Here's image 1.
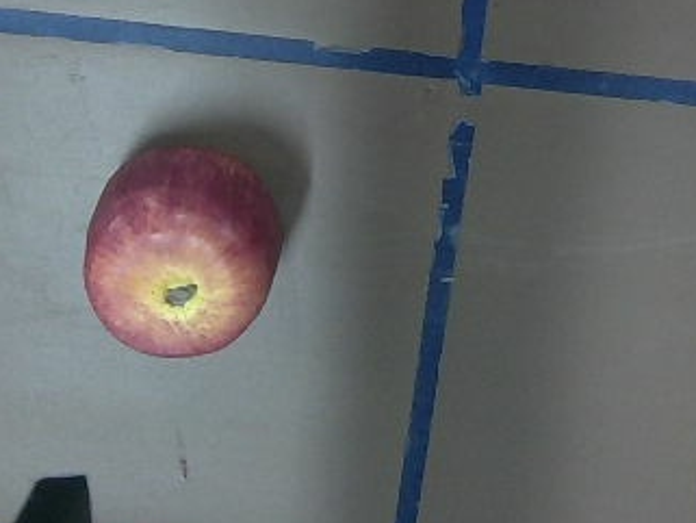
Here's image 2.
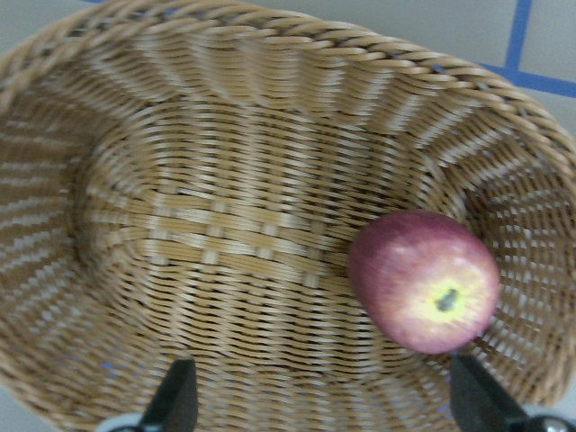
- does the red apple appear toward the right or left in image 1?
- Left.
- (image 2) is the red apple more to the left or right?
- Right.
